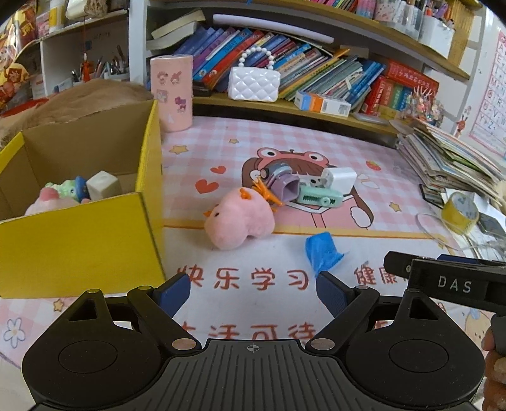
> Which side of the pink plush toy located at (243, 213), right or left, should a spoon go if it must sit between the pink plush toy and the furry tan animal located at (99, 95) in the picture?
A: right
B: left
B: left
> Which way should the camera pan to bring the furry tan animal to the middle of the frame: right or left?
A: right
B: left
B: left
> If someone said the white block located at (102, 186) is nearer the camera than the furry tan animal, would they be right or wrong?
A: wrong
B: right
B: right
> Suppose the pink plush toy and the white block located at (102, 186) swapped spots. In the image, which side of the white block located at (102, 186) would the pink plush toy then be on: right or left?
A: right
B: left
B: left
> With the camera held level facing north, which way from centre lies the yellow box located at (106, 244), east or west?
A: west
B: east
A: west
